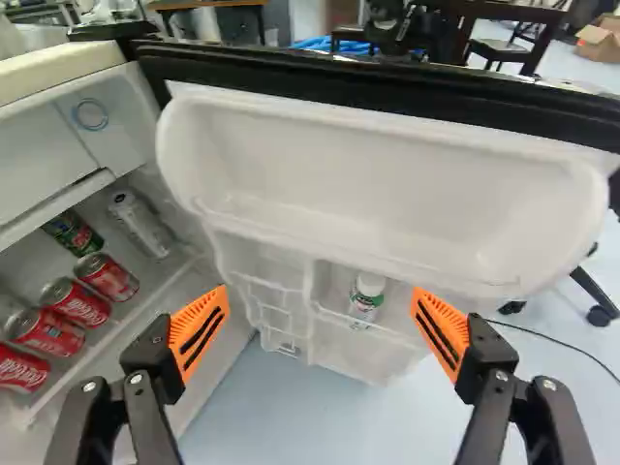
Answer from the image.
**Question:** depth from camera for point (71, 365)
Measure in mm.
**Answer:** 392

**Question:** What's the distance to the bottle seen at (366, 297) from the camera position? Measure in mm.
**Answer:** 333

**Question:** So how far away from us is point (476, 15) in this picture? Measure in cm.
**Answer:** 142.0

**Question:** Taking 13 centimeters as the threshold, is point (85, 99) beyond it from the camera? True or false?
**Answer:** true

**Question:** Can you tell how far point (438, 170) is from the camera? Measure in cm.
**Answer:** 22.1

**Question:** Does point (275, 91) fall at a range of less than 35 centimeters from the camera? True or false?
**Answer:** true

